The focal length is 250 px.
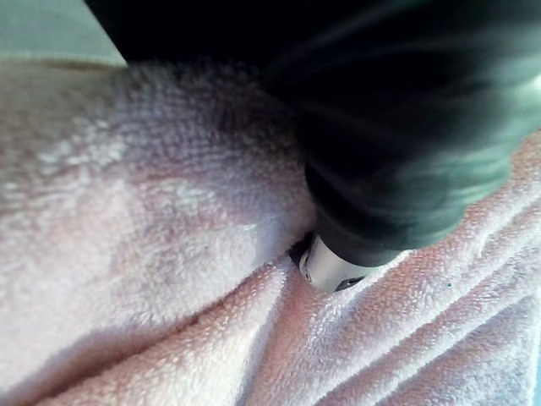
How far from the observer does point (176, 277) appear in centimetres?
8.2

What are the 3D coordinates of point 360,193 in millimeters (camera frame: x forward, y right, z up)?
(70, 22, 5)

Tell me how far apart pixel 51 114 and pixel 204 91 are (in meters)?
0.036

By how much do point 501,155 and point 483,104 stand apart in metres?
0.024

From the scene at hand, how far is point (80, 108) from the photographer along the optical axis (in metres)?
0.060

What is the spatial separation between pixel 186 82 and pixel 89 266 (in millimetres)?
57

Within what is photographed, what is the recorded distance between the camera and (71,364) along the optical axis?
0.081 meters

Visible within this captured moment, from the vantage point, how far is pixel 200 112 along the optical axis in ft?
0.229

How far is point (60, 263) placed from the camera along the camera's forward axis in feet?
0.222

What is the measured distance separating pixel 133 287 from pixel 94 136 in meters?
0.045

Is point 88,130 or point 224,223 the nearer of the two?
point 88,130

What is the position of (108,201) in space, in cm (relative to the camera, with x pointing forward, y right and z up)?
(6.9, -4.6, 0.3)

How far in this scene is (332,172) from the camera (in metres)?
0.070

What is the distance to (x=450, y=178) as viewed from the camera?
0.063 meters

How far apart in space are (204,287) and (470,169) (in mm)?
81

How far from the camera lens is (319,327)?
9.8 centimetres

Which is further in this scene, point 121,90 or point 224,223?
point 224,223

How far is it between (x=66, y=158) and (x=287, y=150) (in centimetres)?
5.9

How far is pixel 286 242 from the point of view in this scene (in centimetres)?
8.8

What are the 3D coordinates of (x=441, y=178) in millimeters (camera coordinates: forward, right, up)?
(62, 39, 8)
